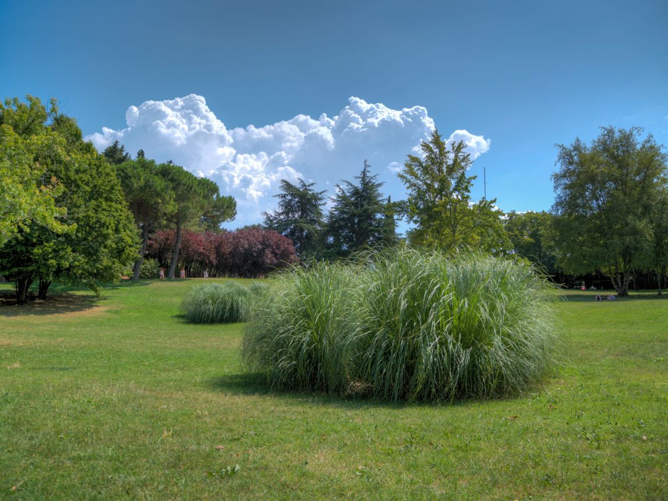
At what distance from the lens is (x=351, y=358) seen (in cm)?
713

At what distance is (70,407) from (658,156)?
40.4 metres

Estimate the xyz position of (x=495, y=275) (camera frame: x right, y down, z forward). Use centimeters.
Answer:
(270, 43, 774)

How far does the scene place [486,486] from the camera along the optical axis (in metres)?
3.57

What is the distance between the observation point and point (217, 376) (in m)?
9.02

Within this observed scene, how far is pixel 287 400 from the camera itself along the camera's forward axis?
22.3ft

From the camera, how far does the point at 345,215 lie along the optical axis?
4065cm

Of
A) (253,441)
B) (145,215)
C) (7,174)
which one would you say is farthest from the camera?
(145,215)

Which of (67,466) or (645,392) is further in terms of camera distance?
(645,392)

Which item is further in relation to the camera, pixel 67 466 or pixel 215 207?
pixel 215 207

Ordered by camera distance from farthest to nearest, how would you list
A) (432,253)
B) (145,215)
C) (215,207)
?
(215,207) → (145,215) → (432,253)

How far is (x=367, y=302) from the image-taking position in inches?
293

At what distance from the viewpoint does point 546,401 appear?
6.40 metres

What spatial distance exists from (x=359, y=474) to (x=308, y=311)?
13.8 feet

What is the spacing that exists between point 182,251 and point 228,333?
93.4 feet

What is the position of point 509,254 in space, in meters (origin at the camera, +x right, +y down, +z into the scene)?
(6.07, 0.16, 16.03)

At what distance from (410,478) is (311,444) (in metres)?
1.17

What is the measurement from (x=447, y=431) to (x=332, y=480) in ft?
5.86

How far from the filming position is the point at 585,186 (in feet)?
115

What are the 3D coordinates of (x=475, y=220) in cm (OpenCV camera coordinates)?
(585, -122, 1921)

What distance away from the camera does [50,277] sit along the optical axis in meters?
23.6

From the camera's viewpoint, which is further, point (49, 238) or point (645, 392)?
point (49, 238)

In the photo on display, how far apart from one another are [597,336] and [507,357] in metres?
9.46
